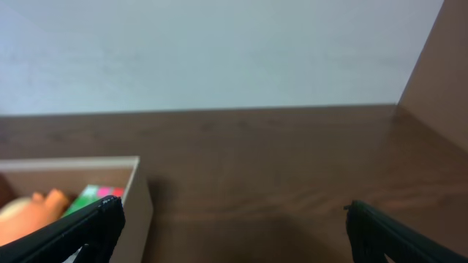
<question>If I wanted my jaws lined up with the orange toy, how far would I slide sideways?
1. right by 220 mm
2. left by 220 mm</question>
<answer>2</answer>
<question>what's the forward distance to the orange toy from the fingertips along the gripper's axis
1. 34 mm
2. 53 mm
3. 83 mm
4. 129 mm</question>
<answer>4</answer>
